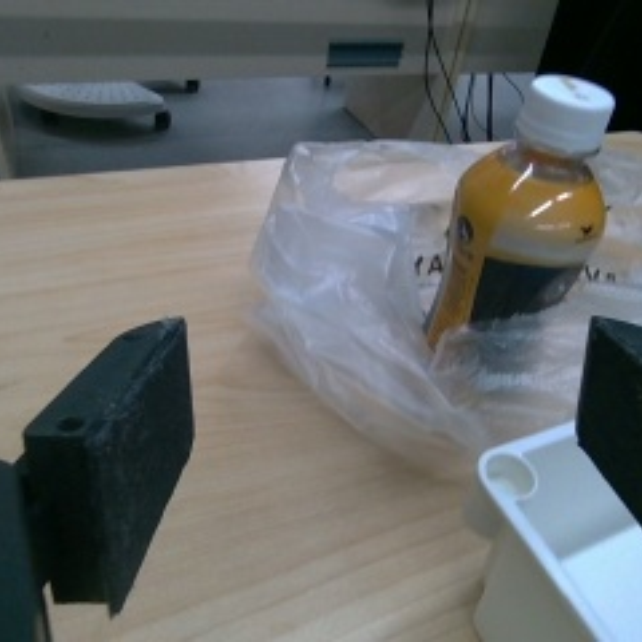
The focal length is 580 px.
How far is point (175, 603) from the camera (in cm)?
21.6
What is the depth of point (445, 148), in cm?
36.0
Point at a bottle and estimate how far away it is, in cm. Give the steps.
Position in the image: (528, 207)
Edge pixels: (505, 316), (560, 76)
Size in the image = √((560 - 505)² + (316 - 76)²) = 246 px
Physical size ≈ 8.9 cm
Distance from the camera = focal length · physical size / size in the image = 580 · 8.9 / 246 = 21.0 cm
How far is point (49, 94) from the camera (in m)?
1.728
